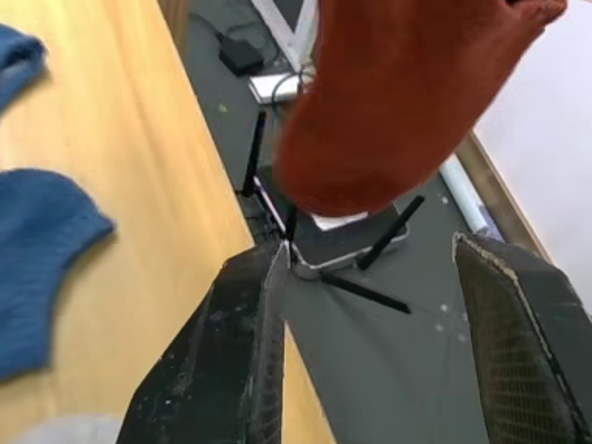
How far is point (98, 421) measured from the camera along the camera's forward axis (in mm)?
234

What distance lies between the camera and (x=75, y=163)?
303 mm

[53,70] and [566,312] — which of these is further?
[53,70]

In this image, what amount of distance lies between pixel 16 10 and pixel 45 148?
0.372ft

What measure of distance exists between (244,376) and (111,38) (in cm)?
34.1

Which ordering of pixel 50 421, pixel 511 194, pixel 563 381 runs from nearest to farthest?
pixel 563 381 → pixel 50 421 → pixel 511 194

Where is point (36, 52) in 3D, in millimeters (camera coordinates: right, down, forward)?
(-141, -93, 330)

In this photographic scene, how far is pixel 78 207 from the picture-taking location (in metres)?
0.278

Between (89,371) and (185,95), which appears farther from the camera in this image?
(185,95)

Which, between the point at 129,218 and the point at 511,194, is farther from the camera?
the point at 511,194

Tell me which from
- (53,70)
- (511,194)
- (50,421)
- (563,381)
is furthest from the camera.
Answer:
(511,194)

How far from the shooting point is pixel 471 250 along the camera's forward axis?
0.309ft

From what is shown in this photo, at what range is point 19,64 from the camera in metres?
0.324

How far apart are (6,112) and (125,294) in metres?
0.121

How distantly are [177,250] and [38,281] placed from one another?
0.062m

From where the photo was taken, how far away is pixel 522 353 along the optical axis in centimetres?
7.2

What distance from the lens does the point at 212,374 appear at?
68mm

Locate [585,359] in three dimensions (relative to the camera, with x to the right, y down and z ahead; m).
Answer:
(0.031, 0.015, 0.065)

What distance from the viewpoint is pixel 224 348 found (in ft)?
0.235

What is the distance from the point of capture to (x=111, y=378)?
0.809 feet

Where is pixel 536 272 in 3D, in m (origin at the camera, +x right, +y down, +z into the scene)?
(0.031, 0.007, 0.078)

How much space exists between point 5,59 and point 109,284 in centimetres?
14.2

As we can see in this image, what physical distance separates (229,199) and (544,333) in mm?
255
